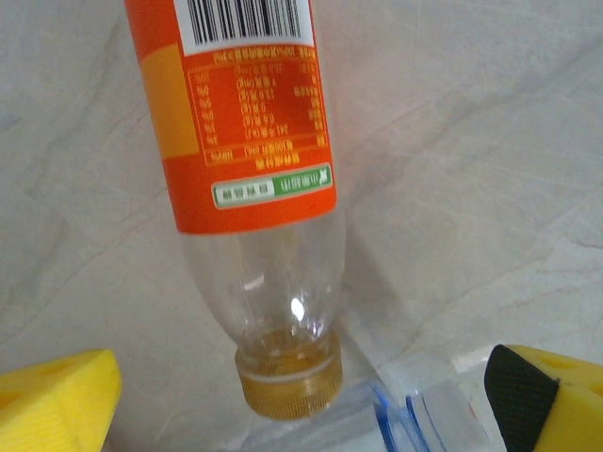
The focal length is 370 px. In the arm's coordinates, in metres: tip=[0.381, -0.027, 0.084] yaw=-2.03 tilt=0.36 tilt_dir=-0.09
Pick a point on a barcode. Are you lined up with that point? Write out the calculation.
Barcode: pixel (212, 24)
Spot straight below the gripper: (318, 308)
Gap right in the image ≈ -0.023 m
Gap up in the image ≈ 0.085 m
Image right, in the arm's axes = (cos(yaw), sin(yaw)) = (cos(-2.03), sin(-2.03)) = (-0.443, -0.896)
Image up, in the arm's axes = (-sin(yaw), cos(yaw)) = (0.896, -0.443)
Move = gap right × image right + gap up × image up = -0.023 × (-0.443, -0.896) + 0.085 × (0.896, -0.443) = (0.086, -0.017) m
Target = tip + move = (0.381, -0.027) + (0.086, -0.017) = (0.467, -0.044) m
Distance to move = √(0.086² + (-0.017)²) = 0.088 m
Lined up (within 0.02 m)? 0.088 ≥ 0.02, so no
